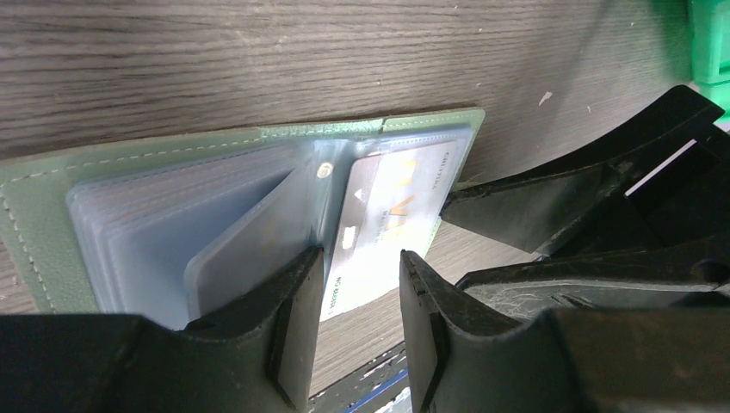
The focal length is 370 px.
### Looking at a transparency of this image from the side where it reads correctly, is the green cover at pixel 39,176 to the right or left?
Left

### Which way should the gripper drift, left or right, to steer clear of the green cover at pixel 39,176?
Right

